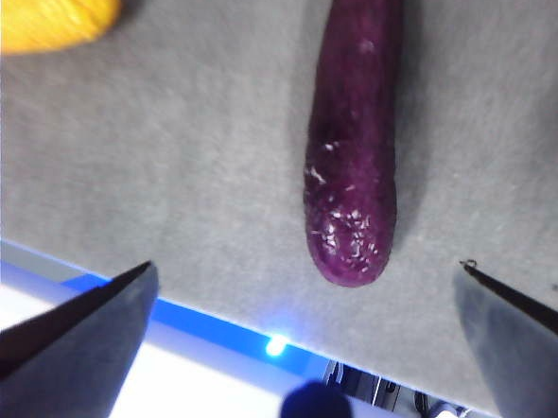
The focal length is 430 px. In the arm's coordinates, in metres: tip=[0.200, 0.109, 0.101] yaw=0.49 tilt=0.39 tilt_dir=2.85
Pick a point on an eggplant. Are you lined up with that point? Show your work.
Eggplant: pixel (355, 144)
Going straight down, the gripper lands at: (348, 250)
Gap right in the image ≈ 0.002 m
Gap up in the image ≈ 0.043 m
Image right, in the arm's axes = (cos(yaw), sin(yaw)) = (cos(0.49), sin(0.49)) = (0.882, 0.471)
Image up, in the arm's axes = (-sin(yaw), cos(yaw)) = (-0.471, 0.882)
Move = gap right * image right + gap up * image up = 0.002 * (0.882, 0.471) + 0.043 * (-0.471, 0.882) = (-0.018, 0.039) m
New position = tip + move = (0.200, 0.109) + (-0.018, 0.039) = (0.182, 0.148) m
Distance to move = sqrt((-0.018)^2 + 0.039^2) = 0.043 m
Lined up (within 0.02 m)? 0.043 >= 0.02, so no
